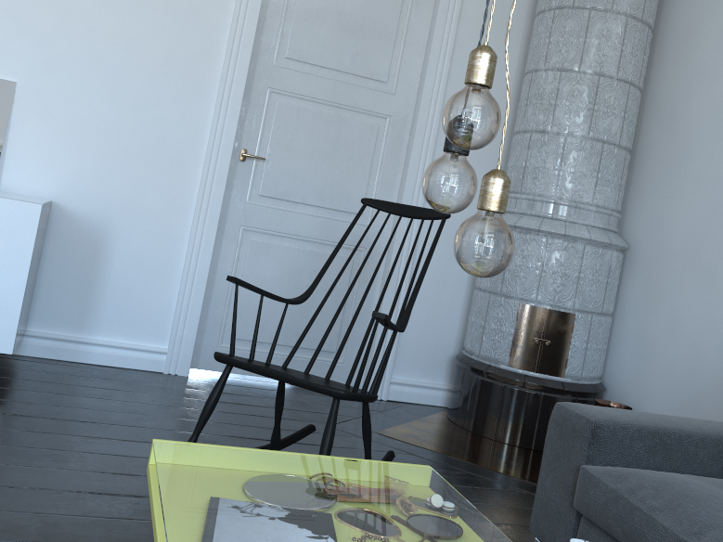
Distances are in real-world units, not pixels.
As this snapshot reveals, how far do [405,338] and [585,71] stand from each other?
1661 mm

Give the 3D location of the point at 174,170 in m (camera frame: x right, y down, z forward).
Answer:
(-0.91, -0.49, 3.98)

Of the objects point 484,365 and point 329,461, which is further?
point 329,461

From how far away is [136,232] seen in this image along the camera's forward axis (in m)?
3.96

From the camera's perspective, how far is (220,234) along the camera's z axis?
413 centimetres

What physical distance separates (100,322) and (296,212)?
3.59 ft

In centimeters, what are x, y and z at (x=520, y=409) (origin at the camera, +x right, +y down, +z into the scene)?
(75, 65, 391)

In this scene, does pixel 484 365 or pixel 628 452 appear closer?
pixel 628 452

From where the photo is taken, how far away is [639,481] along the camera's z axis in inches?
84.8

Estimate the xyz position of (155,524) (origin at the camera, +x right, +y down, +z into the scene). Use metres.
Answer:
(-0.33, 0.41, 1.37)

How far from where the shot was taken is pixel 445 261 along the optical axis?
14.6 feet

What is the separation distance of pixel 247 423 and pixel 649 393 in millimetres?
1859

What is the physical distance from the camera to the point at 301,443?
329cm

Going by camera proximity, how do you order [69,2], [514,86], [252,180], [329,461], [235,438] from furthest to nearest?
[329,461], [514,86], [252,180], [69,2], [235,438]

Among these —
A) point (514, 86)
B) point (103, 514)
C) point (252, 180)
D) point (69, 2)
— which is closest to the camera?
point (103, 514)

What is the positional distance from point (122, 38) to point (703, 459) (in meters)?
3.05

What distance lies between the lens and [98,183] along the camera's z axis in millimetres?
3881

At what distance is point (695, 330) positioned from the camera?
3.61 meters

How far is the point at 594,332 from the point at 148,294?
2165 mm

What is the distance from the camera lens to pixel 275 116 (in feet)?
13.6

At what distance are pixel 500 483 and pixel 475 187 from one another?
2406 mm

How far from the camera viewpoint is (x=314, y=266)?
4286mm

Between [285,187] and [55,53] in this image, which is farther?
[285,187]
